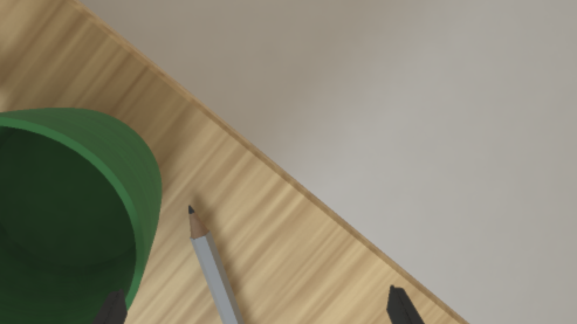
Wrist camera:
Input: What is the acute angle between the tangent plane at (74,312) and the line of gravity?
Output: ~1°
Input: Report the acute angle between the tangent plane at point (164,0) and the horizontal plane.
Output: ~0°
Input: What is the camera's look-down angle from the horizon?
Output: ~74°
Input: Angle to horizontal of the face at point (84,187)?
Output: ~0°
